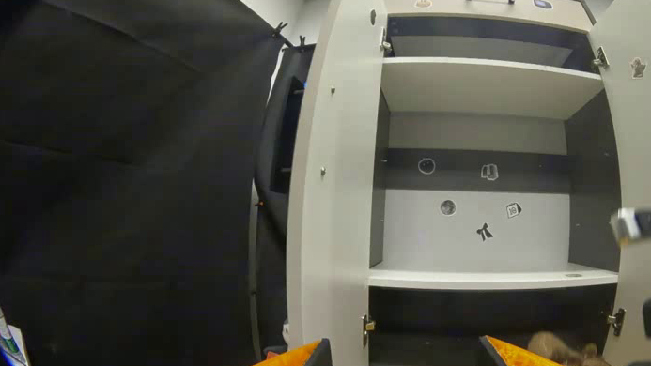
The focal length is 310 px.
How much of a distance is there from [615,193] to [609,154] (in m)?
0.10

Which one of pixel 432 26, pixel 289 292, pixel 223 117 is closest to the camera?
pixel 289 292

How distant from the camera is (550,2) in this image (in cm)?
47.2

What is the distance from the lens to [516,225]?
2.143ft

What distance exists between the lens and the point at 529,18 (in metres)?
0.49

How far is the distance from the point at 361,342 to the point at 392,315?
0.978ft

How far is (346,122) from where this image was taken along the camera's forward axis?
0.38m

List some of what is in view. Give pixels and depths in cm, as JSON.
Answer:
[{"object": "shoe cabinet", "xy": [489, 278], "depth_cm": 42.5}]

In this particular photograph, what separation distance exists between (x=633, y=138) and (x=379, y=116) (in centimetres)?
53.9

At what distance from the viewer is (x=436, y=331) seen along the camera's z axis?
62.5cm

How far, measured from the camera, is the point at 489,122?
2.348 ft

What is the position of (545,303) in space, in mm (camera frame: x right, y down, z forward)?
(542, 351, 553)

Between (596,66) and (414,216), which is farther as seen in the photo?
(414,216)

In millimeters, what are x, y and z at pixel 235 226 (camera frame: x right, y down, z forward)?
(-297, 149, 936)

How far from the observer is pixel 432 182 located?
29.44 inches

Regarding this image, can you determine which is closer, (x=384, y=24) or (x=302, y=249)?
(x=302, y=249)

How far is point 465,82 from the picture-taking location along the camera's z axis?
0.60 meters

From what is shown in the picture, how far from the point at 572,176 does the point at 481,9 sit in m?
0.55
